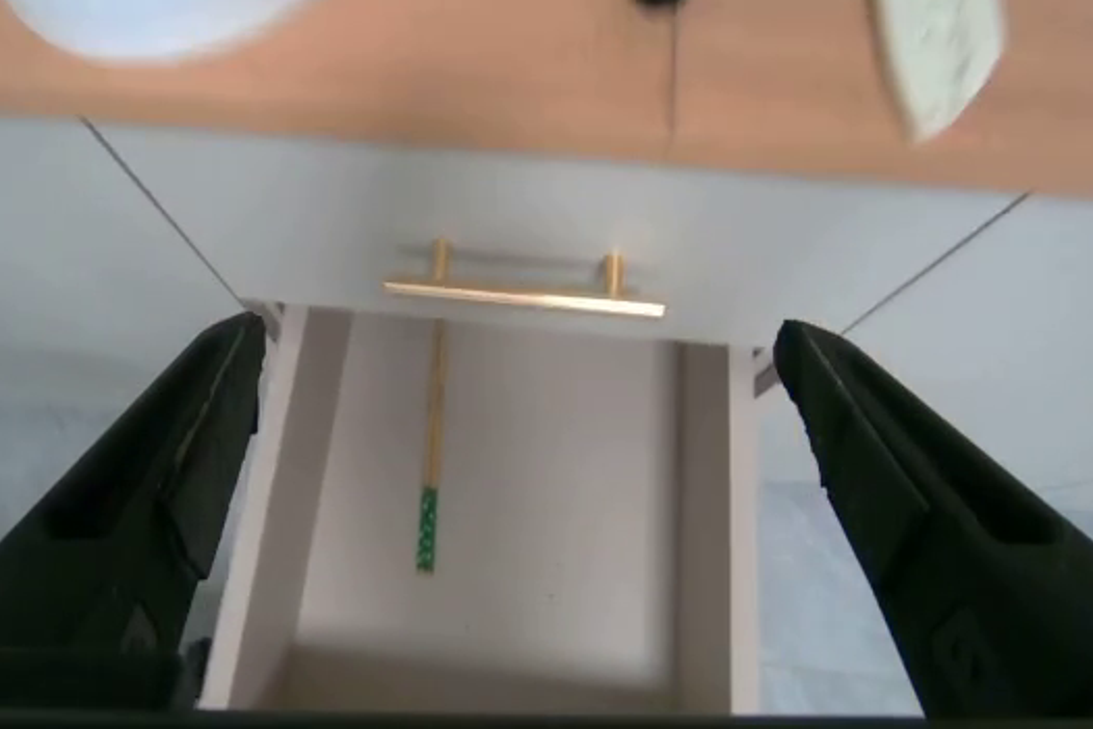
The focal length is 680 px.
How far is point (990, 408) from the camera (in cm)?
53.2
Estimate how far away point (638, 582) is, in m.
0.564
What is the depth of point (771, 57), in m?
0.266
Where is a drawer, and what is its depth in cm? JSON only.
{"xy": [314, 217], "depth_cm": 33.2}
